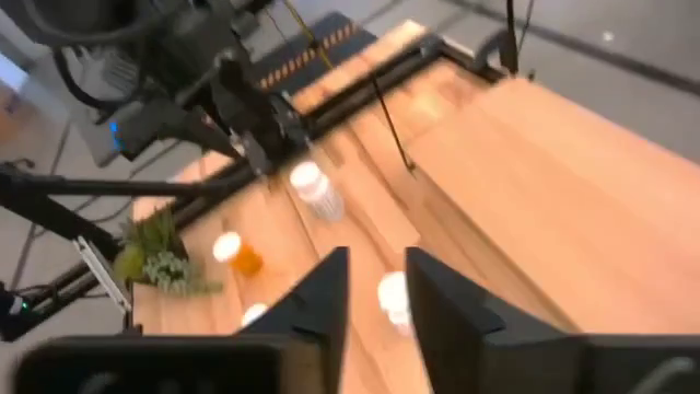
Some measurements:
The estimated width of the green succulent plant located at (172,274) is fifty-four millimetres.
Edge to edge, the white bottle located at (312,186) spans forty-four millimetres.
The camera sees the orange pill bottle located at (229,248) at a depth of five hundred sixteen millimetres.
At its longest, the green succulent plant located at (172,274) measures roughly one hundred seventeen millimetres.
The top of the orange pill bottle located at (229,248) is thirty-two millimetres above the table.
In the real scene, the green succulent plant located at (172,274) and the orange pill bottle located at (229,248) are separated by one hundred thirty-two millimetres, point to point.
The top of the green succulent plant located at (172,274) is thirty-four millimetres above the table.
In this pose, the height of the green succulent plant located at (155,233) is seventy millimetres.
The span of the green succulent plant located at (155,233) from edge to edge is fifty-four millimetres.
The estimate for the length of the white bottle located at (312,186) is one hundred eight millimetres.
